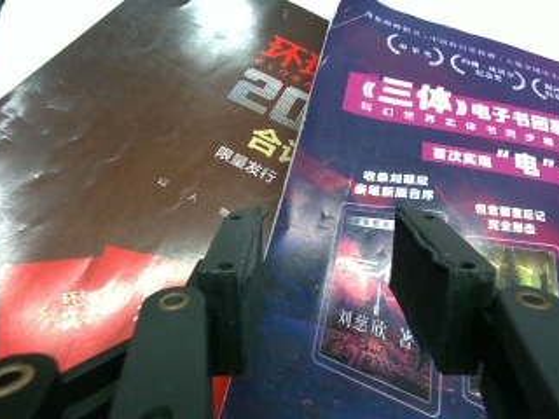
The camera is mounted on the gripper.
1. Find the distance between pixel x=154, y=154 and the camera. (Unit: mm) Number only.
145
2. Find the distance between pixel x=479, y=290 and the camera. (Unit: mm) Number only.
69
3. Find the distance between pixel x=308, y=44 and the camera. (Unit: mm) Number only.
186
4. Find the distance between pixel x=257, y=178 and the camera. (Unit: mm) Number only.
147
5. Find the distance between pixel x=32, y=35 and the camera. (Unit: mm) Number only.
173
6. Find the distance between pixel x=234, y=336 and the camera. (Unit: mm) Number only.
73
